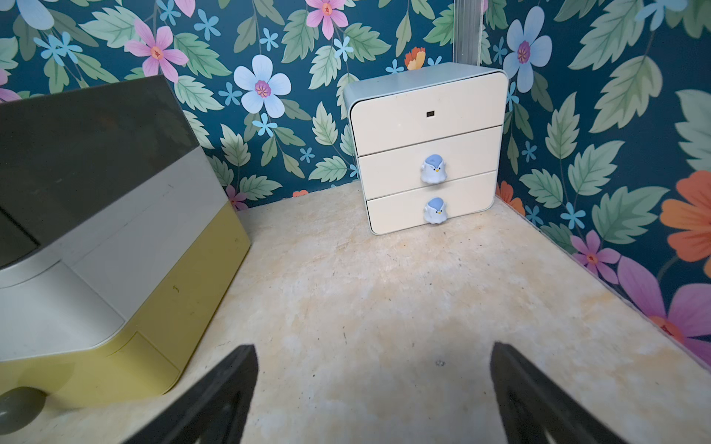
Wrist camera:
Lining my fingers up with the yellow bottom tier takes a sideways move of 7.6 inches left.
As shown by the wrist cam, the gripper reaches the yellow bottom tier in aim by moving down.
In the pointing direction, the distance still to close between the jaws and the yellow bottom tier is 2.7 inches.
